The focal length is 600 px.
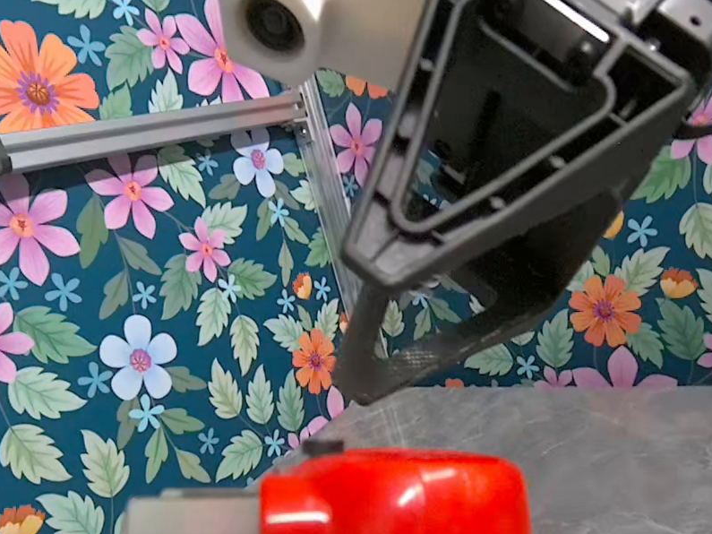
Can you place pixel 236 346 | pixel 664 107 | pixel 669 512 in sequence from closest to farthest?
pixel 664 107 → pixel 669 512 → pixel 236 346

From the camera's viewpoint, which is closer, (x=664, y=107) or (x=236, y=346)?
(x=664, y=107)

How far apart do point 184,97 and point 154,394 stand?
32.6cm

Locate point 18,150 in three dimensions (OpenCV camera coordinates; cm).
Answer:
(-30.1, -9.2, 60.1)

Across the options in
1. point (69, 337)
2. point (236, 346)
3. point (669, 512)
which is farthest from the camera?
point (236, 346)

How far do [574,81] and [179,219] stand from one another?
2.093 feet

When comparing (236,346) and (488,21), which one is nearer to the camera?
(488,21)

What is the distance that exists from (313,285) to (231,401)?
0.677 ft

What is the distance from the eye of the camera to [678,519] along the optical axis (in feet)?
1.43

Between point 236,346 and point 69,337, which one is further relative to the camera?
point 236,346

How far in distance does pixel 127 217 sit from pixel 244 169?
174 mm

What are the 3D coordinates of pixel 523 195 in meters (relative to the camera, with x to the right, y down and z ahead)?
(0.038, -0.014, 0.137)

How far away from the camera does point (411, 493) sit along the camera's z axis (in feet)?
0.23

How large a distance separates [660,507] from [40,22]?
70.7 cm

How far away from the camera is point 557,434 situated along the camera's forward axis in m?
0.62

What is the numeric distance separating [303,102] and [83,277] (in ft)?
1.24

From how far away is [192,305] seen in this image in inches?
28.86

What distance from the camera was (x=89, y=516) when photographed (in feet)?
2.00

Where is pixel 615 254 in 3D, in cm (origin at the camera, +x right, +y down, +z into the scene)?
(30.8, -1.1, 69.3)

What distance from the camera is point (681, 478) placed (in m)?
0.48

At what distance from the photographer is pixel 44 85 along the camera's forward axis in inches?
25.37

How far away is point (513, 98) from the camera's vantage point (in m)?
0.16

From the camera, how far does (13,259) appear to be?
1.975 feet
